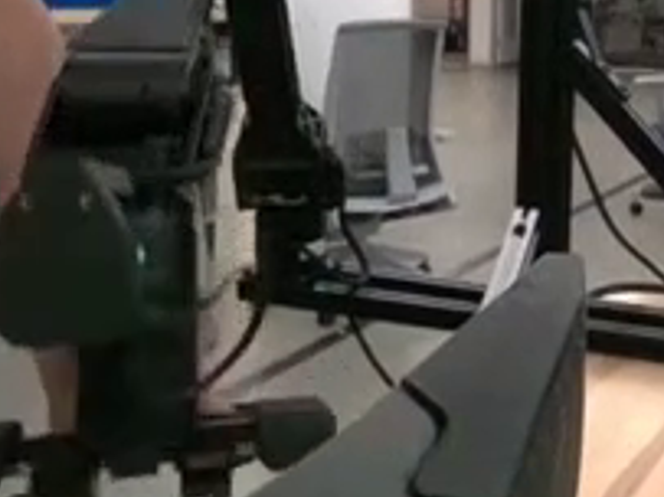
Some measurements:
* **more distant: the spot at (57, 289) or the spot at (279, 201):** spot at (279, 201)
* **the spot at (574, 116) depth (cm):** 81.7
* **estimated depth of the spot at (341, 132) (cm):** 351.9
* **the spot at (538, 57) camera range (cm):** 78.1
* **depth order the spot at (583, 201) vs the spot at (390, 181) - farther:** spot at (390, 181)
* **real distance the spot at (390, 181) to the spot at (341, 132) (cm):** 22.6
